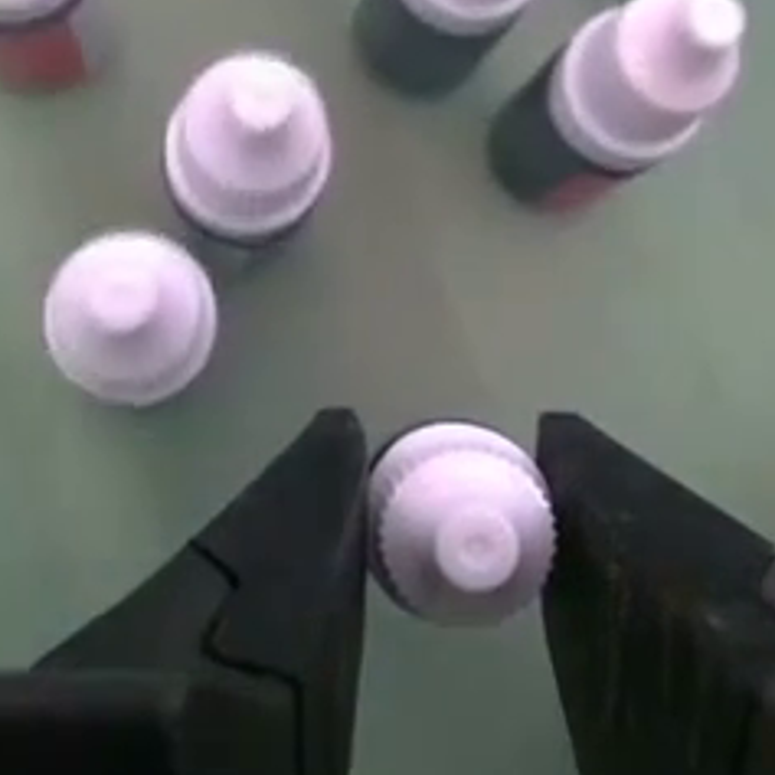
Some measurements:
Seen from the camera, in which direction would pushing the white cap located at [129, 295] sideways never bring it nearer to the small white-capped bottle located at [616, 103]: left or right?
Left
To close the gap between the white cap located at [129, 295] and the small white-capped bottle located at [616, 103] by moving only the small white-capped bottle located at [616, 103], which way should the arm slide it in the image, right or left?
Left
